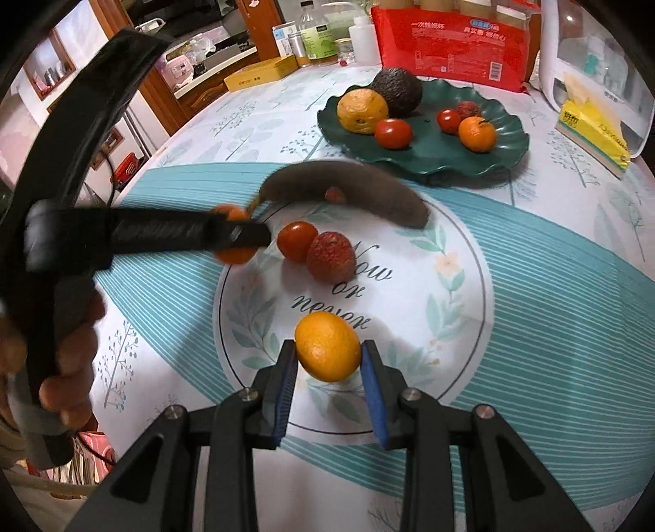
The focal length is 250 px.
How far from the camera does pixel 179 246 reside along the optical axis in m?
0.07

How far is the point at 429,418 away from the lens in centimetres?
6.4

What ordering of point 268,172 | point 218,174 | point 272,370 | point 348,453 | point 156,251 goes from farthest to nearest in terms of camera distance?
point 218,174 > point 268,172 > point 348,453 > point 272,370 > point 156,251

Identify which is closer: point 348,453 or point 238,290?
point 348,453

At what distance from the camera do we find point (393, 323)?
14.9cm

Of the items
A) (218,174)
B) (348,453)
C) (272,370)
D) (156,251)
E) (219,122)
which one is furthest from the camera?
(219,122)

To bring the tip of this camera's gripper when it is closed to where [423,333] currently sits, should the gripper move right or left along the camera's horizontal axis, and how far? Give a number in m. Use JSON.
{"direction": "right", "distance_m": 0.056}

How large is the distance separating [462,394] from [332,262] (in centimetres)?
11.2

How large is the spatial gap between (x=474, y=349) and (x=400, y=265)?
0.245ft

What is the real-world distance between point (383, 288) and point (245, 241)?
0.299ft

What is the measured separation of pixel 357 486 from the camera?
0.352 feet

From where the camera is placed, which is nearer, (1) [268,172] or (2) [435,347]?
(2) [435,347]

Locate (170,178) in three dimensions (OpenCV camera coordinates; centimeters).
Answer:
(-25.5, -16.6, 31.9)

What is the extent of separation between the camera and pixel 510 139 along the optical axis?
0.588 ft

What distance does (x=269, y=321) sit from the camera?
167 millimetres

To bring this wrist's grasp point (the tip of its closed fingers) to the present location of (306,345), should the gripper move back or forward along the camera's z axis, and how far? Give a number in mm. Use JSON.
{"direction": "back", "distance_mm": 20}

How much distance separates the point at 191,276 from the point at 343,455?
19.0cm

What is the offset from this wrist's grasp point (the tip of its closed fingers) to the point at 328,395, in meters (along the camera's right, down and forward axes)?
(-0.001, 0.031, 0.008)

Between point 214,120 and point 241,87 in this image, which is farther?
point 241,87

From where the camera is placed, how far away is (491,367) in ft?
0.40

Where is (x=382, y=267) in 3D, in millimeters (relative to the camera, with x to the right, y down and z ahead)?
(37, -9, 167)

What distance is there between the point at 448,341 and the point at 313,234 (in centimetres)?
11.2

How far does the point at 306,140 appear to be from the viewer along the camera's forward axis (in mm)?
263

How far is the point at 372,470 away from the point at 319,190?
7.86 inches

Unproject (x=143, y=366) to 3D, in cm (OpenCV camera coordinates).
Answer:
(-17.0, 7.8, 17.4)

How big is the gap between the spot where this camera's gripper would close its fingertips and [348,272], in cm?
5.2

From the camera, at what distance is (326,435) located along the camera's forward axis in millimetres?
126
